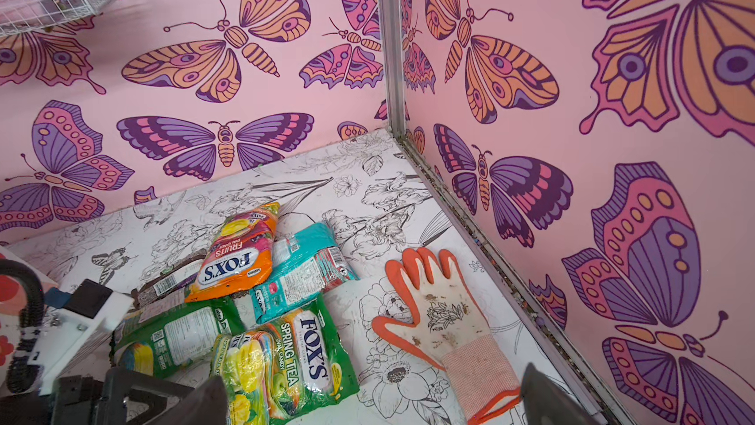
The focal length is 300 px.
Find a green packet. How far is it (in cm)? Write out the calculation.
Location: (285, 368)
Edges: (255, 328), (292, 418)
Apparent span = sqrt((292 - 255)**2 + (418 - 328)**2) = 97 px
Physical span ~ 10.8 cm
Distance = focal length * physical span / apparent span = 300 * 10.8 / 97 = 33.4 cm
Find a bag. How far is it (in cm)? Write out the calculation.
Location: (238, 262)
Edges: (222, 296), (269, 203)
Apparent span = sqrt((269 - 222)**2 + (296 - 203)**2) = 104 px
Physical span ~ 16.6 cm
Distance = focal length * physical span / apparent span = 300 * 16.6 / 104 = 47.9 cm
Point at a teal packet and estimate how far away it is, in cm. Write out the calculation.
Location: (311, 267)
Edges: (250, 291), (340, 249)
Apparent span = sqrt((340 - 250)**2 + (291 - 249)**2) = 99 px
Physical span ~ 14.2 cm
Distance = focal length * physical span / apparent span = 300 * 14.2 / 99 = 43.0 cm
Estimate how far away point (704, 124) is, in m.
0.20
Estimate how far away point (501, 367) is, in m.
0.32
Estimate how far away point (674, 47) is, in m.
0.20
